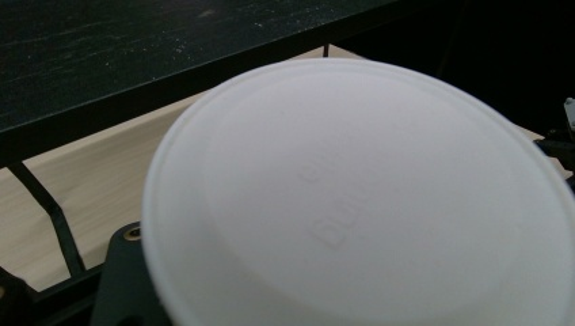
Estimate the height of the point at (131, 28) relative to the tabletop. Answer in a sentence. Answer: Its height is 0.0 centimeters.
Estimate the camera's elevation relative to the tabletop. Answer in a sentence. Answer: It's 7.4 centimeters up.
